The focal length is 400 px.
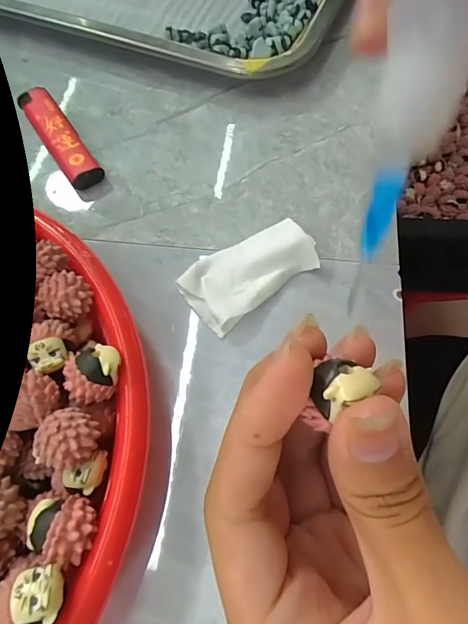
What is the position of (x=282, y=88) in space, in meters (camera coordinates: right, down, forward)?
(0.030, -0.138, 0.249)

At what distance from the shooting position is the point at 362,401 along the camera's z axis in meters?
0.09

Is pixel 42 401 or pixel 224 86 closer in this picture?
pixel 42 401

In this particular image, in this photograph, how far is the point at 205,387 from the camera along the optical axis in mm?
174

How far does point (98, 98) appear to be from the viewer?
0.812 ft

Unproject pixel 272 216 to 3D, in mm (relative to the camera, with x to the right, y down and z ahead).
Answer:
(20, -49, 210)

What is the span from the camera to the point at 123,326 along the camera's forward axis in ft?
0.51

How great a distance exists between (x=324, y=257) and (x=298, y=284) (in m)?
0.02

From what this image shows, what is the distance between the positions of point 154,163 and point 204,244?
0.200ft

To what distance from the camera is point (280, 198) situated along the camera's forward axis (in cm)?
21.3

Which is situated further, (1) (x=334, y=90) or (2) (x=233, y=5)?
(2) (x=233, y=5)

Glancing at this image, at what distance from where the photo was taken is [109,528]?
0.419ft

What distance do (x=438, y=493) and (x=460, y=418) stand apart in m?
0.06

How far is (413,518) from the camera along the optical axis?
0.288 feet

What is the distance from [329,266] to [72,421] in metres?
0.13

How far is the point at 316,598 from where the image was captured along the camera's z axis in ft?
0.31

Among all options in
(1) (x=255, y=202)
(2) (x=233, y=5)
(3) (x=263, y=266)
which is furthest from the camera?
(2) (x=233, y=5)

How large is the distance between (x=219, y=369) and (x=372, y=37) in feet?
0.42

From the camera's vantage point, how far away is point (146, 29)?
28.0cm

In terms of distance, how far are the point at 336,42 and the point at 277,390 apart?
0.27 m

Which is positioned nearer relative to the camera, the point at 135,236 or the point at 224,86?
the point at 135,236

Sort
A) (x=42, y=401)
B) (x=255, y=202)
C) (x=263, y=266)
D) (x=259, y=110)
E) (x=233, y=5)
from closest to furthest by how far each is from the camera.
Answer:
(x=42, y=401) → (x=263, y=266) → (x=255, y=202) → (x=259, y=110) → (x=233, y=5)

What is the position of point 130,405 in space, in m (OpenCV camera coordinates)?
(-0.037, 0.033, 0.144)
